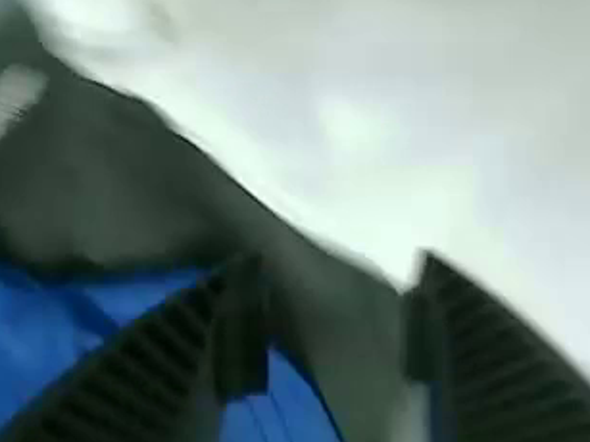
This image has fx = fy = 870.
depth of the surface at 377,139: 22.0cm
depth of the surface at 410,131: 21.7cm
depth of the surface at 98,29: 23.2cm
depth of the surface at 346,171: 22.3cm
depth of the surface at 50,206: 23.4cm
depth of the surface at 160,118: 22.4cm
